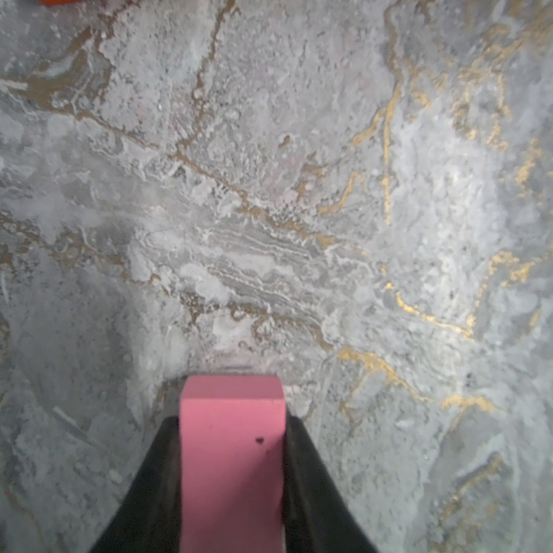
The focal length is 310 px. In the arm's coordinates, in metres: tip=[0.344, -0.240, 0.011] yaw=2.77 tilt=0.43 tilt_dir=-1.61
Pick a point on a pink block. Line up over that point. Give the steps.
Pink block: pixel (231, 454)
Going straight down, the gripper lands at: (236, 436)
Error right in the image ≈ 0.000 m
Error up in the image ≈ 0.004 m
Image right, in the arm's axes = (cos(yaw), sin(yaw)) = (cos(2.77), sin(2.77)) = (-0.932, 0.363)
Image up, in the arm's axes = (-sin(yaw), cos(yaw)) = (-0.363, -0.932)
Move = error right · image right + error up · image up = 0.000 · (-0.932, 0.363) + 0.004 · (-0.363, -0.932) = (-0.001, -0.004) m
New position = tip + move = (0.344, -0.240) + (-0.001, -0.004) = (0.343, -0.244) m
Distance to move = √((-0.001)² + (-0.004)²) = 0.004 m
Lined up before the move (within 0.02 m)? 0.004 < 0.02, so yes
